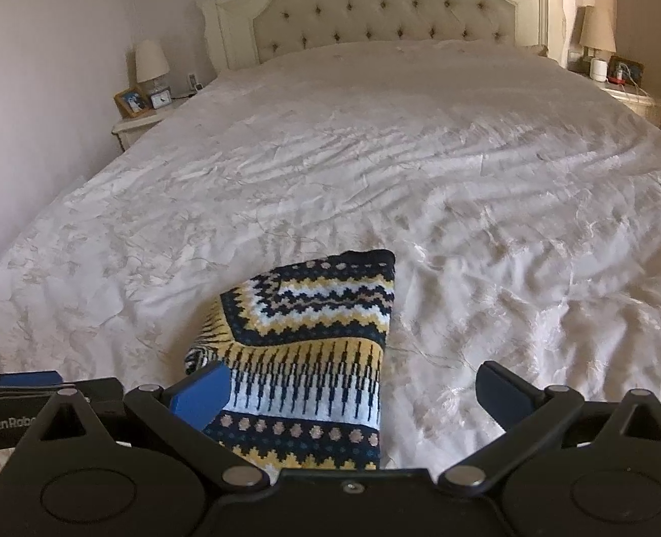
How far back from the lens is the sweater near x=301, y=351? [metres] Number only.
0.36
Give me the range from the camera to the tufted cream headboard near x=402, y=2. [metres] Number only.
1.41
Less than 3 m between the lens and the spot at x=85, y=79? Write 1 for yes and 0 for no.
1
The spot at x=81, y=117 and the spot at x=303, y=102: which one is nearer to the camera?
spot at x=303, y=102
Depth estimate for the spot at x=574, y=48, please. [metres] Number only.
1.37
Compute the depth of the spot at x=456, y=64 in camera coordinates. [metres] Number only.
1.23
